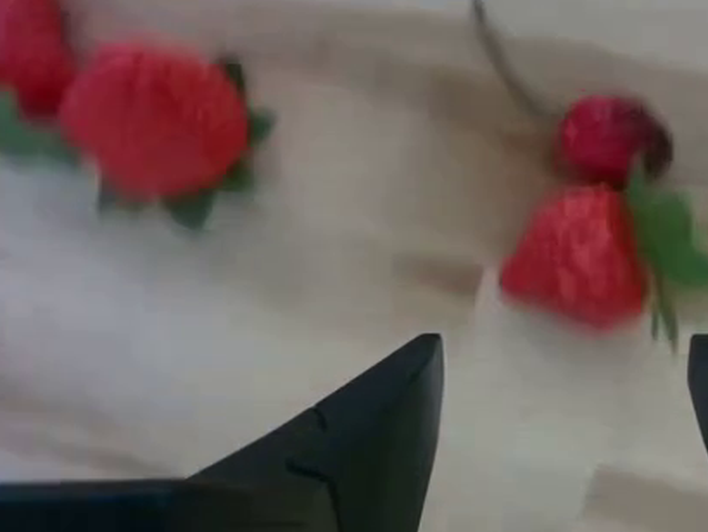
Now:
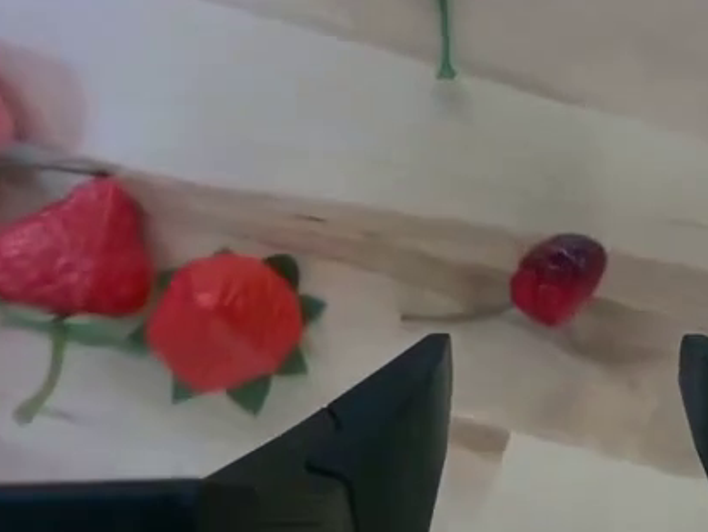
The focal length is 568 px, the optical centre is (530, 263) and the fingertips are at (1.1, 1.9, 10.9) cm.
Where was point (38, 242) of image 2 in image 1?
out of view
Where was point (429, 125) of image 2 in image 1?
out of view
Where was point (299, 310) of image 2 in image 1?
[246, 121]
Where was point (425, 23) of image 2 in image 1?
out of view
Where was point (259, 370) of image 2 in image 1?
[200, 180]
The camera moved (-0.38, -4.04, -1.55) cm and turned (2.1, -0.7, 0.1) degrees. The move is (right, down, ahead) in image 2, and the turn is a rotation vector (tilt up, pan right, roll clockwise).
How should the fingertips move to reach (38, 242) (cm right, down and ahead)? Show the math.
Same point in image 1: out of view, so can't triangulate
Depth ≈ 12.3 cm
Right of the camera ≈ -10.8 cm
Down from the camera ≈ -0.5 cm
From the fingertips = (right, down, depth) - fingertips = (-10.8, -0.5, 12.3) - (1.1, 1.9, 10.9) = (-11.9, -2.4, 1.4) cm
Would closing now pinch that exact spot? no
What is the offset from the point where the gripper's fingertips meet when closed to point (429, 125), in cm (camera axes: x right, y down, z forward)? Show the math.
Same point in image 1: out of view, so can't triangulate
Depth ≈ 13.9 cm
Right of the camera = (x - centre x) · depth / focal length = (429 - 530) · 13.9 / 568 = -2.5 cm
Down from the camera = (y - centre y) · depth / focal length = (125 - 263) · 13.9 / 568 = -3.4 cm
From the fingertips = (right, down, depth) - fingertips = (-2.5, -3.4, 13.9) - (1.1, 1.9, 10.9) = (-3.6, -5.3, 3.0) cm
Would closing now pinch that exact spot? no
